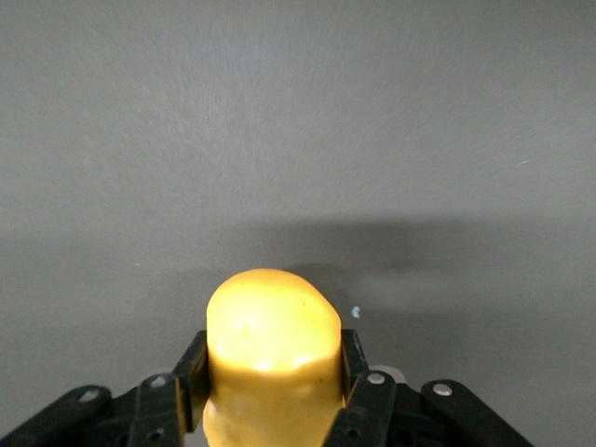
camera distance: the potato at (272, 334) less than point (319, 174)?
[A] Yes
[B] No
Answer:
[A]
How distant is the potato at (272, 334) from point (201, 216)?
[A] 6.8 inches
[B] 3.5 inches
Answer:
[B]
What's the z-distance of point (220, 103) from the camera?
[A] 1.2 inches
[B] 2.2 inches
[C] 7.4 inches
[D] 4.0 inches
Answer:
[C]
what depth is point (250, 261) at
[A] 17.1 inches
[B] 37.4 inches
[C] 7.8 inches
Answer:
[C]
Point (310, 55) is how far from point (214, 134)?
[A] 2.5 inches
[B] 4.8 inches
Answer:
[A]
Give the depth of point (310, 55) relative to the camera.
[A] 14.5 inches
[B] 3.7 inches
[C] 7.3 inches
[D] 28.9 inches
Answer:
[C]
What is the distance between point (220, 103) and point (319, 174), measured point to point?
[A] 1.4 inches
[B] 2.5 inches
Answer:
[B]
What is the direct line distance between point (273, 254) and point (250, 261)?
Answer:
0.5 inches
